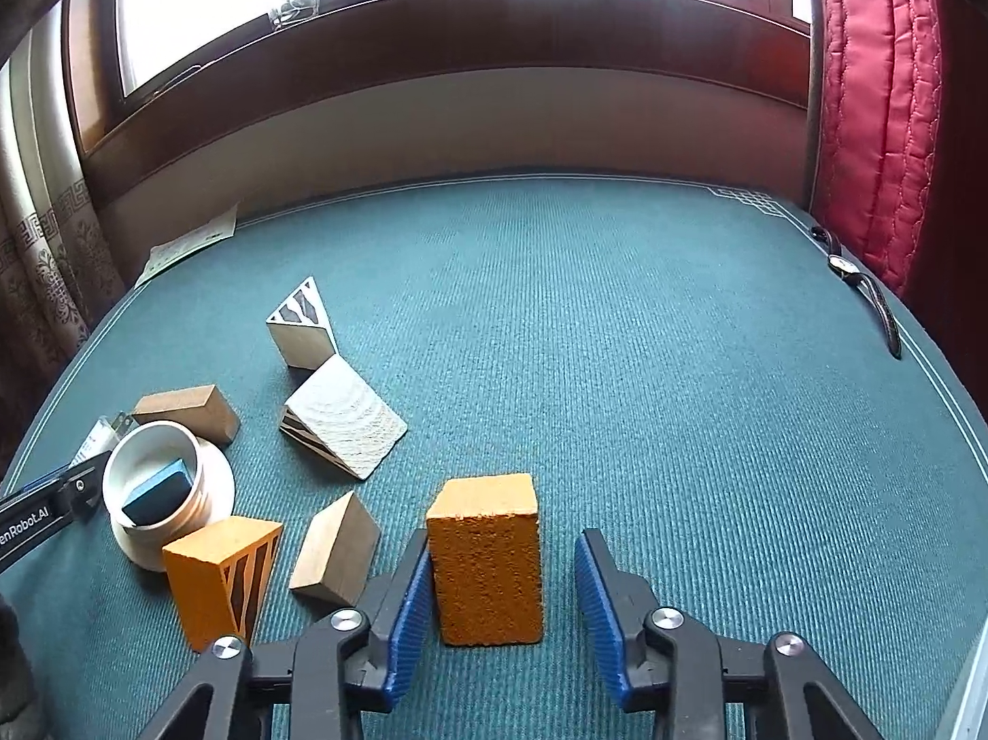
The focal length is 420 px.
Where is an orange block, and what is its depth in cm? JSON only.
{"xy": [483, 522], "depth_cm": 10.5}
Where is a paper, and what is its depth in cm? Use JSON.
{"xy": [169, 255], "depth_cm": 34.7}
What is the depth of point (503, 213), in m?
0.300
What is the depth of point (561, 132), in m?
0.369
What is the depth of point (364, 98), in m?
0.334
